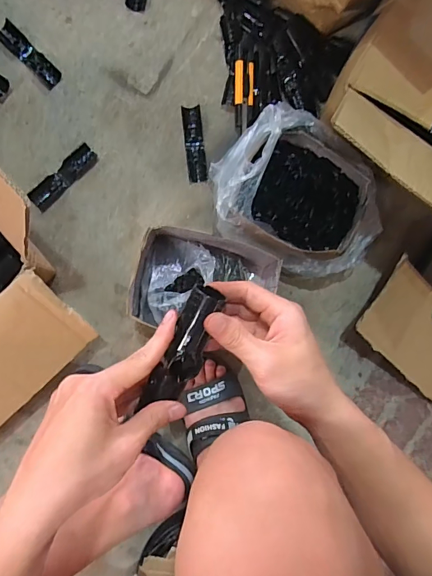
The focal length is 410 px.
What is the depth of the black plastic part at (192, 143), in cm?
69.3
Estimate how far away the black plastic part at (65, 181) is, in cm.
67.2
